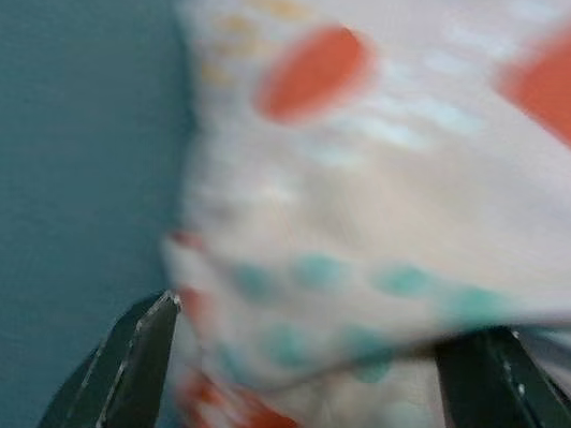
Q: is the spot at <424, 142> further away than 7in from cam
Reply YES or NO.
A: NO
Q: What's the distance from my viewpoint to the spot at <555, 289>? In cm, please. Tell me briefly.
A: The spot at <555, 289> is at a depth of 8.7cm.
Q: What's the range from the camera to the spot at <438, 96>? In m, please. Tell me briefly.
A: Along the camera's viewing axis, the spot at <438, 96> is 0.121m out.
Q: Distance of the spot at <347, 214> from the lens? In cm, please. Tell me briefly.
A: The spot at <347, 214> appears at a camera distance of 10.4cm.
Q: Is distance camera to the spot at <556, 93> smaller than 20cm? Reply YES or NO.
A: YES
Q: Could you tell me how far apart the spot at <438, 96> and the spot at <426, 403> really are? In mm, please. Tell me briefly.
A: The vector from the spot at <438, 96> to the spot at <426, 403> has a length of 79mm.
